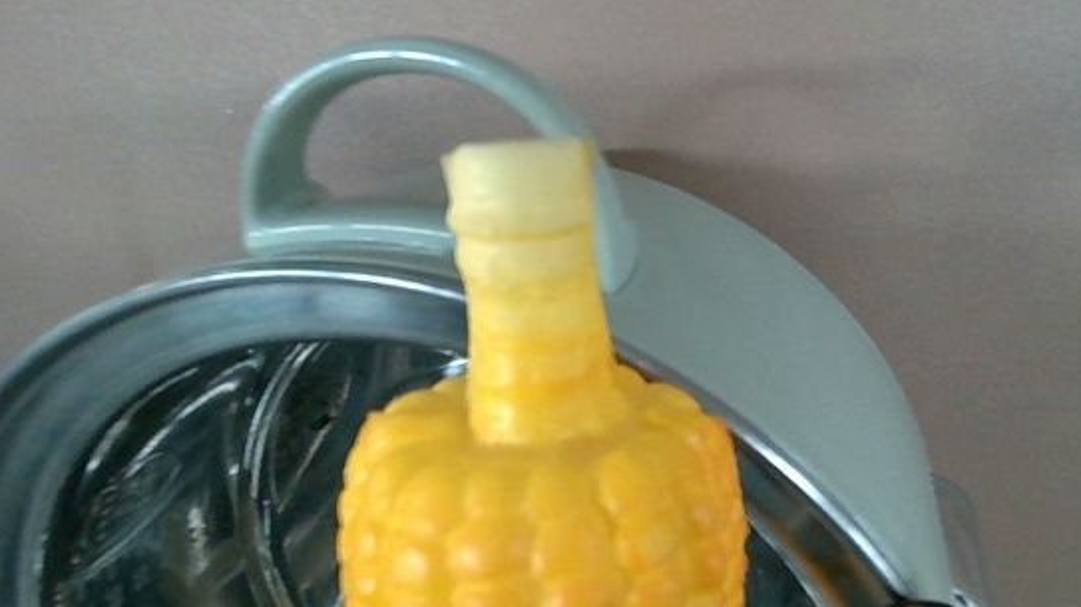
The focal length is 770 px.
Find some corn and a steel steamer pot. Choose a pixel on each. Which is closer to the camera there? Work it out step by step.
Corn: pixel (544, 522), depth ≈ 8.0 cm
Steel steamer pot: pixel (178, 426), depth ≈ 17.5 cm
Comparison: 8.0 < 17.5
Answer: corn
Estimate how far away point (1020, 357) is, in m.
0.243
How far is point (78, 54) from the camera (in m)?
0.277
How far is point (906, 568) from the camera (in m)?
0.124
